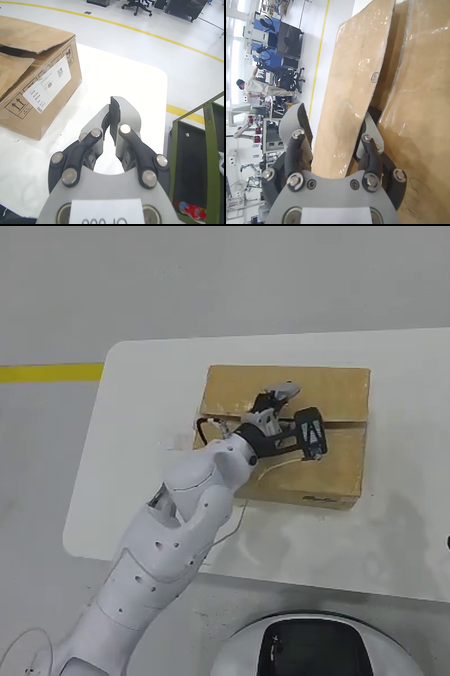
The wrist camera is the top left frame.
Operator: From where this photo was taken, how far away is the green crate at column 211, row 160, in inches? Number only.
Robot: 18.3
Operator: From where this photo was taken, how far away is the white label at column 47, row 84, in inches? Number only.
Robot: 9.0
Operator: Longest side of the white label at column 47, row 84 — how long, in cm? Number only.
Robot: 12.6
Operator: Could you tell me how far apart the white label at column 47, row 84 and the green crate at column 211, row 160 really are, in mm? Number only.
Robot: 733
